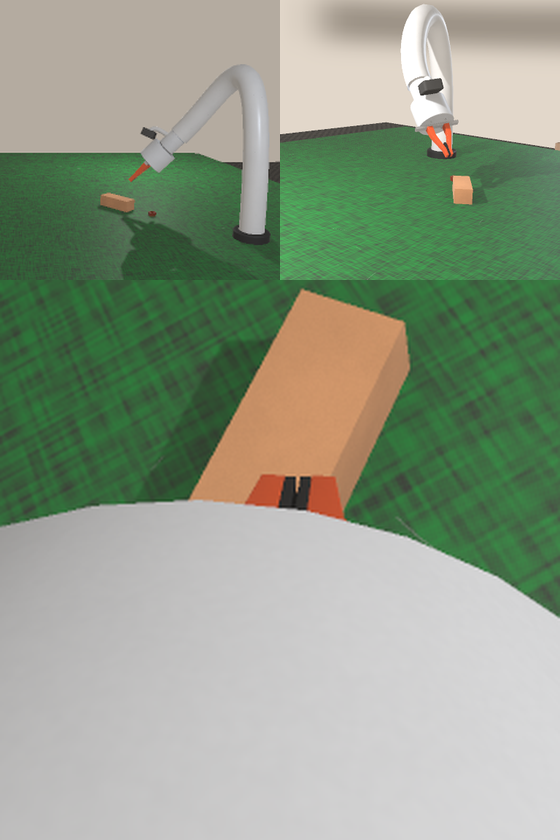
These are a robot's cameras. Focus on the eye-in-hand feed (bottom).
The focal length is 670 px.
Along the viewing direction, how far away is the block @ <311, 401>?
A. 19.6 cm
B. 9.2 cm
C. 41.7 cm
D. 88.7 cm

A.

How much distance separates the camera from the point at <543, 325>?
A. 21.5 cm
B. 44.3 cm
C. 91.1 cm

A.

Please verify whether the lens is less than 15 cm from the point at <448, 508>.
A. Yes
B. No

B.

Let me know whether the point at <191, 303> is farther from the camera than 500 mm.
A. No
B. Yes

A.

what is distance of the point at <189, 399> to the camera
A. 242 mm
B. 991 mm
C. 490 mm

A.

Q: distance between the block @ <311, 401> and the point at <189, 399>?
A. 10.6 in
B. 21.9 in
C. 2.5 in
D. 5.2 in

C.

